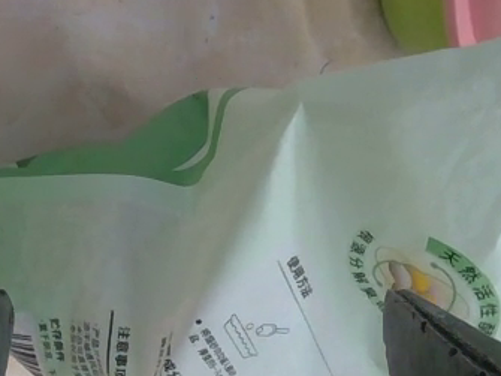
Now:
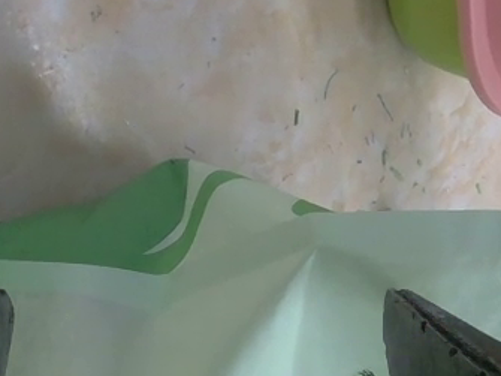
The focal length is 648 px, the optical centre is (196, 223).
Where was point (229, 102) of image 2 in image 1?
[225, 79]
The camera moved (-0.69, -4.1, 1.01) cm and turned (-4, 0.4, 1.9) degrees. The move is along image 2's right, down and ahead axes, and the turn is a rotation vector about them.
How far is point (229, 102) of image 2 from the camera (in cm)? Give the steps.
Same point in image 1: (225, 79)
Lens distortion: small
With the camera's turn undone = (225, 79) rotated by (4, -0.4, -1.9) degrees = (215, 30)
Parallax in y = 30 - 102 = -72 px
Pixels from centre = 30 - 223 = -193 px
Depth = (focal length × move down - pixels from centre × move ahead) / parallax = (648 × (-4.1) - (-193) × 1.01) / (-72) = (-2656.8 - (-194.93)) / (-72) = -2461.87 / (-72) = 34.2 cm
